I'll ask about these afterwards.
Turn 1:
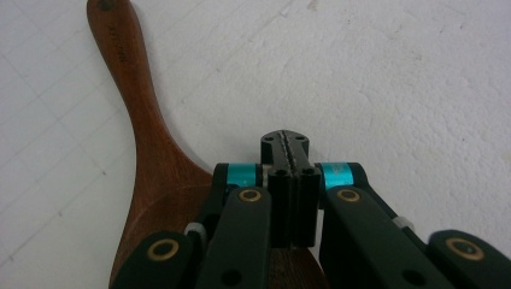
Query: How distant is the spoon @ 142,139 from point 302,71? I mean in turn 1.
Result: about 0.080 m
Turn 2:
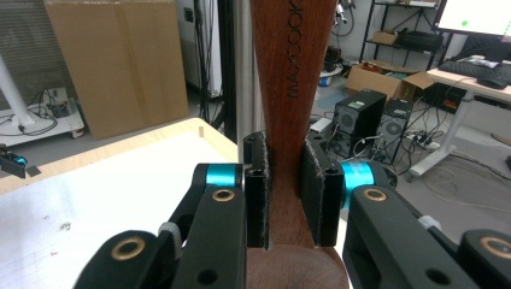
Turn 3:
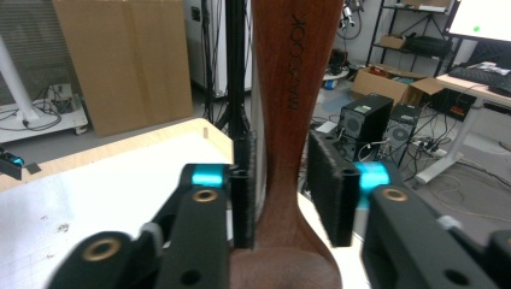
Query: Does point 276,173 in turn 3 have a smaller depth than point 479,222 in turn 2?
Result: yep
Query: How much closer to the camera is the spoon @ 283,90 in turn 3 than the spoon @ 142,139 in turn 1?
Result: 0.037 m
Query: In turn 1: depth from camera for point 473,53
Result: about 0.124 m
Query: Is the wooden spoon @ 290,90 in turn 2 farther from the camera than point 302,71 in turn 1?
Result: nope
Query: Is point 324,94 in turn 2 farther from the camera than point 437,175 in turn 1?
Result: yep
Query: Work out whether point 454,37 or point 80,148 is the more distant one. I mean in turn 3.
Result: point 80,148
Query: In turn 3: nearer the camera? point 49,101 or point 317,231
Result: point 317,231
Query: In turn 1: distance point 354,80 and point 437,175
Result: about 0.054 m
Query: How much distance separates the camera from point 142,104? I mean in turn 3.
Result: about 1.965 m
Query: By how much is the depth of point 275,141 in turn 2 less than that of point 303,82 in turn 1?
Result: 0.035 m
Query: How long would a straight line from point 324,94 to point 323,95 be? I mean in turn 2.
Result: about 0.054 m
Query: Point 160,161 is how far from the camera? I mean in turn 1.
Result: about 0.098 m
